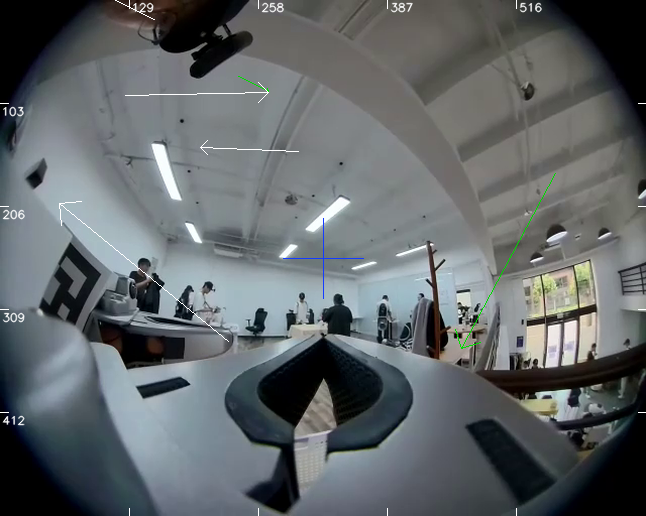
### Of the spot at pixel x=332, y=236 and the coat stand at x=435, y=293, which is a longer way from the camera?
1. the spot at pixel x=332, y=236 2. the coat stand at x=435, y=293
1

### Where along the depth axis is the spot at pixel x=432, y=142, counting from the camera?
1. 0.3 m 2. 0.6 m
2

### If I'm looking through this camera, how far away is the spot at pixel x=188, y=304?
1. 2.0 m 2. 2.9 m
2

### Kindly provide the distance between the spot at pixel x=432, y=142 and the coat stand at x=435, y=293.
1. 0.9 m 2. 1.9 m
1

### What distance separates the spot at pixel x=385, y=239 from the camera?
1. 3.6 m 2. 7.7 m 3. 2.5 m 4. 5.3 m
4

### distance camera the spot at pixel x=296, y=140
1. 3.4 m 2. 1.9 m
2

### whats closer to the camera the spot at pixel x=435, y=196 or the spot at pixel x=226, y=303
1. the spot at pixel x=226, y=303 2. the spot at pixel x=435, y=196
2

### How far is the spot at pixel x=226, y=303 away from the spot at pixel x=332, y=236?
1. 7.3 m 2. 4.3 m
2

